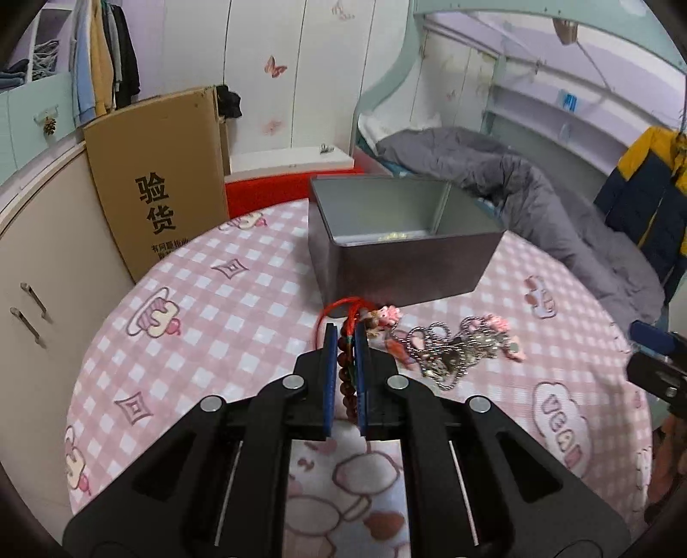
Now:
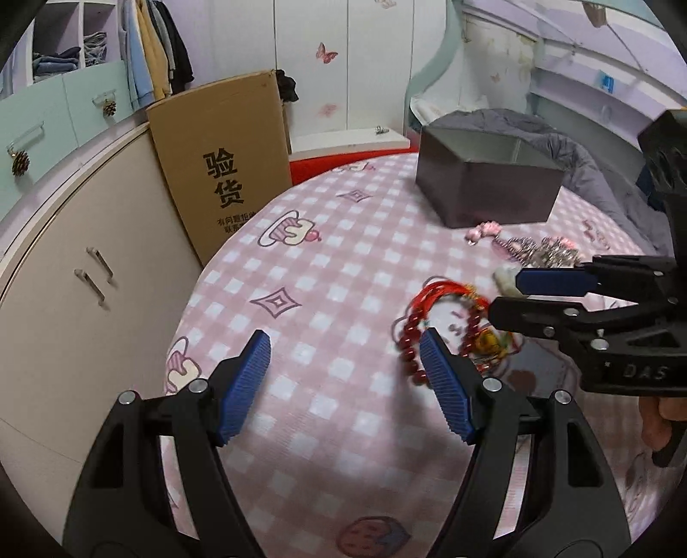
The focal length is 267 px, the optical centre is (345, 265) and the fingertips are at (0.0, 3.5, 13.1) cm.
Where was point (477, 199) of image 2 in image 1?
[371, 278]
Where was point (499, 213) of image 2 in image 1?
[406, 289]
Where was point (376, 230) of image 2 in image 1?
[239, 322]
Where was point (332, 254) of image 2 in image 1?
[188, 354]
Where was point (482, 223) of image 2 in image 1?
[375, 310]
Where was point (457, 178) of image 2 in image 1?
[335, 262]
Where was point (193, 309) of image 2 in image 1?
[76, 398]
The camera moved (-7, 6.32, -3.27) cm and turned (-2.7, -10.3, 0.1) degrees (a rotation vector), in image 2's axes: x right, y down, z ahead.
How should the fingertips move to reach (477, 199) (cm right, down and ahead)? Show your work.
In image 1: (371, 278)
Lens distortion: too large to triangulate
Depth ~ 20.6 cm
Right of the camera ~ 11.4 cm
Down from the camera ~ -5.7 cm
From the fingertips = (right, down, depth) - fingertips = (11.4, -5.7, 20.6) - (0.0, 3.5, 13.1) = (11.4, -9.2, 7.5) cm
Between the fingers? no
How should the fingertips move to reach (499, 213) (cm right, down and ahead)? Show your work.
In image 1: (406, 289)
Lens distortion: too large to triangulate
Depth ~ 22.1 cm
Right of the camera ~ 14.7 cm
Down from the camera ~ -4.9 cm
From the fingertips = (right, down, depth) - fingertips = (14.7, -4.9, 22.1) - (0.0, 3.5, 13.1) = (14.7, -8.4, 9.0) cm
Between the fingers? no
